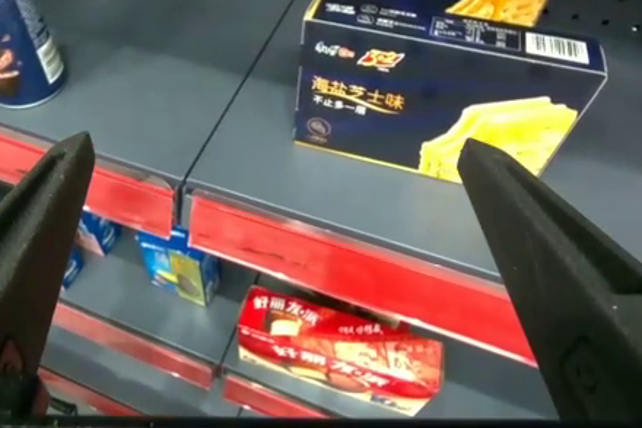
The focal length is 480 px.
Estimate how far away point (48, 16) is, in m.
0.481
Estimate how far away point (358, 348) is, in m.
0.568
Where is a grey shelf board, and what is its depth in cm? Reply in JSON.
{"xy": [162, 21], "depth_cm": 47.7}
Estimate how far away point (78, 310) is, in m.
0.719
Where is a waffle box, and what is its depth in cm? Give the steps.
Position in the image: (418, 82)
Endpoints: (301, 71), (577, 119)
Size in the image = √((577 - 301)² + (119 - 71)²) = 280 px
Physical size ≈ 17.1 cm
Distance = focal length × physical size / size in the image = 480 × 17.1 / 280 = 29.3 cm
